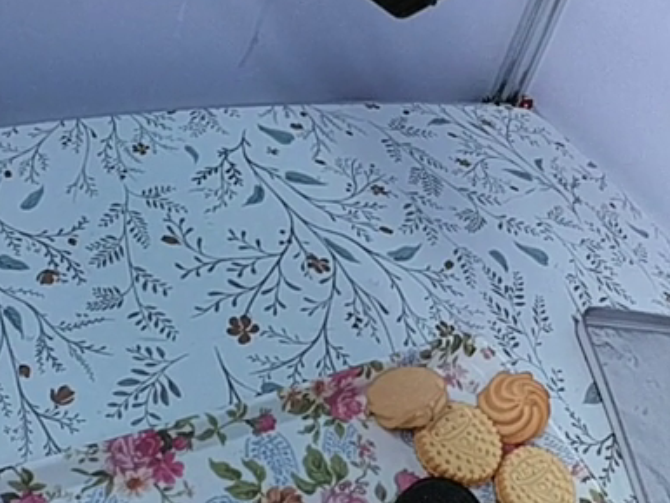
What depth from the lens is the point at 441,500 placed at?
9.95 inches

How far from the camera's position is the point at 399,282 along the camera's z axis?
38.2 cm

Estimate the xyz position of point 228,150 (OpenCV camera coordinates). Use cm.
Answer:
(-8.0, -7.8, 44.5)

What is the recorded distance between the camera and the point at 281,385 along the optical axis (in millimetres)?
299

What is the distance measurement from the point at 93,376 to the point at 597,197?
493 mm

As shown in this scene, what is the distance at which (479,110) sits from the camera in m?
0.627

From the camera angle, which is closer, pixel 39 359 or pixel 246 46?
pixel 39 359

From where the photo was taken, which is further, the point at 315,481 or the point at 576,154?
the point at 576,154

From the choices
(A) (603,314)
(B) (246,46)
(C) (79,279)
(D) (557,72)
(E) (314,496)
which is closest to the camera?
(E) (314,496)

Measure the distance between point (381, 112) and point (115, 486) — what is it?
1.395 ft

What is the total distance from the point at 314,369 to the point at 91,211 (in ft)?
0.578

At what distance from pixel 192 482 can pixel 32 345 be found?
112 millimetres

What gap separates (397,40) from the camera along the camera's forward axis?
2.025ft

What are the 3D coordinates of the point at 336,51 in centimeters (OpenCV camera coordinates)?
(0.4, -20.7, 59.3)

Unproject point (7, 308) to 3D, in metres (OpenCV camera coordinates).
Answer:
(-0.176, 0.029, 0.285)

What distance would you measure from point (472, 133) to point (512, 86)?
0.193m

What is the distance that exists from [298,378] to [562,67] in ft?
1.794

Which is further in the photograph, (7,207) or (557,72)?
(557,72)

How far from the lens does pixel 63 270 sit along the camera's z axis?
1.034ft

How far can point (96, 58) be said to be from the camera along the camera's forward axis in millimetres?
478

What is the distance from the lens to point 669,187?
22.21 inches

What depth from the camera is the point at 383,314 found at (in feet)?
1.171

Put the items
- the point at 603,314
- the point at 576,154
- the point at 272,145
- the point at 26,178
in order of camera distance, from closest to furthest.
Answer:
the point at 26,178, the point at 603,314, the point at 272,145, the point at 576,154
